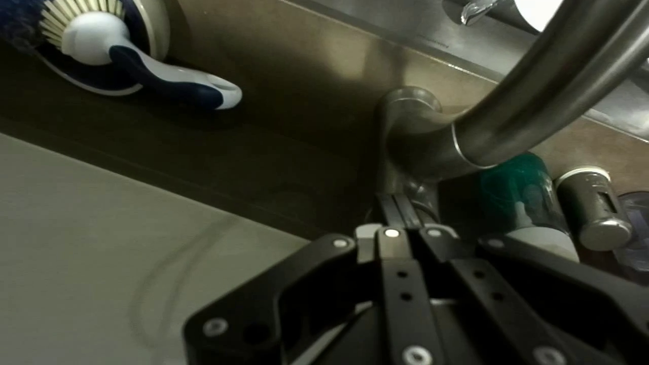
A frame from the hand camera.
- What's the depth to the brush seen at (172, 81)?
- 30.4 cm
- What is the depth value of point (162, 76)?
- 30.2 cm
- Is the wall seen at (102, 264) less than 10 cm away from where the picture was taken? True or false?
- False
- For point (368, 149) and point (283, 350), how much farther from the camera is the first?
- 29.6 cm
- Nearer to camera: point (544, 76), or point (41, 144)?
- Point (544, 76)
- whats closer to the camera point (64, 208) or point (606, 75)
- Point (606, 75)
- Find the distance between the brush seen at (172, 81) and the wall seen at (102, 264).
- 15.2 cm
